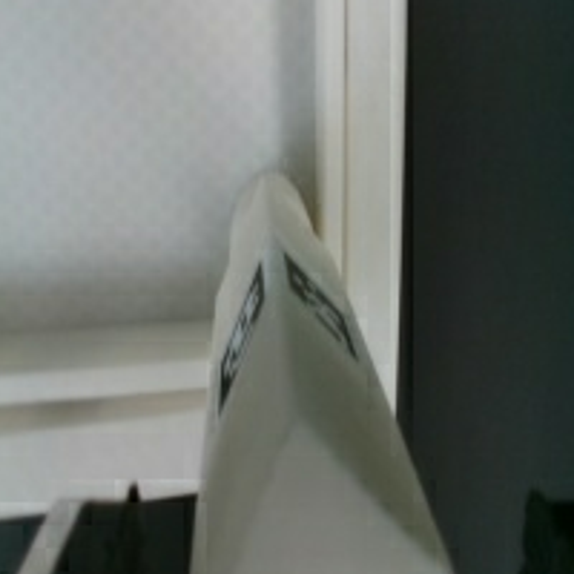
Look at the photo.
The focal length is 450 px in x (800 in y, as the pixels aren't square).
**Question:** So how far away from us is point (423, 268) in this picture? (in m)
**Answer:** 0.200 metres

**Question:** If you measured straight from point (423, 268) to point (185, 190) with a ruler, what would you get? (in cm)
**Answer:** 10.4 centimetres

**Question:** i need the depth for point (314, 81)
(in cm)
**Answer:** 18.0 centimetres

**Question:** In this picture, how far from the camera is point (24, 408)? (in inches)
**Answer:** 6.8 inches

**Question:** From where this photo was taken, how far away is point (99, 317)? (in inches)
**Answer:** 7.4 inches

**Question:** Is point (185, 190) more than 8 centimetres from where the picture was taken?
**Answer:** yes

